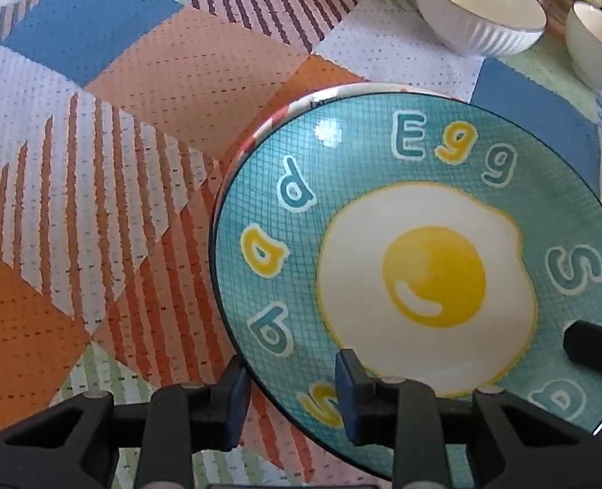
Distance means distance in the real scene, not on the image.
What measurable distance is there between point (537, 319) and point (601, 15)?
1.295 ft

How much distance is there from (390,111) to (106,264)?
16.5 centimetres

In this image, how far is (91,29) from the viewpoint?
0.294 meters

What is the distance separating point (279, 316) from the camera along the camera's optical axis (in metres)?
0.172

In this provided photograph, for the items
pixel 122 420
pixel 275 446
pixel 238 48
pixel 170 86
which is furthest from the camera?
pixel 238 48

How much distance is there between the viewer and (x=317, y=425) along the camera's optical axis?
5.21 inches

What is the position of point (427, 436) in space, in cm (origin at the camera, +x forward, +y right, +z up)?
(7.5, 2.4, -3.5)

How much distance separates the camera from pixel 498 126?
0.217 metres

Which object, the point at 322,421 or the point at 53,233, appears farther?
the point at 53,233

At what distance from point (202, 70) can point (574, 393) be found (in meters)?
0.286

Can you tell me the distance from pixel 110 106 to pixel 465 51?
0.882 feet

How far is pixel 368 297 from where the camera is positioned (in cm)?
19.3

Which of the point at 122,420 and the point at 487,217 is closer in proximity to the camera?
the point at 122,420

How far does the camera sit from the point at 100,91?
0.264 metres

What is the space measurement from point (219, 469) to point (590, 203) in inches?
8.62

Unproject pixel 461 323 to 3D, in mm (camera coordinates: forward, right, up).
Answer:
(190, 72, -35)

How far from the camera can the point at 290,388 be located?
14.6 cm

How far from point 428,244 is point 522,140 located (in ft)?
0.262

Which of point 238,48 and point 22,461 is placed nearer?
point 22,461

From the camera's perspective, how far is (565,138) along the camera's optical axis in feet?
1.022

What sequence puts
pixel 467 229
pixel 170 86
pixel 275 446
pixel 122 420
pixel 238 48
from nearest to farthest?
1. pixel 122 420
2. pixel 275 446
3. pixel 467 229
4. pixel 170 86
5. pixel 238 48

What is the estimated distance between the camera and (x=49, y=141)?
0.241 meters

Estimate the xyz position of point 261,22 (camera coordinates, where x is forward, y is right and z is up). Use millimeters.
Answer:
(320, -30, 174)
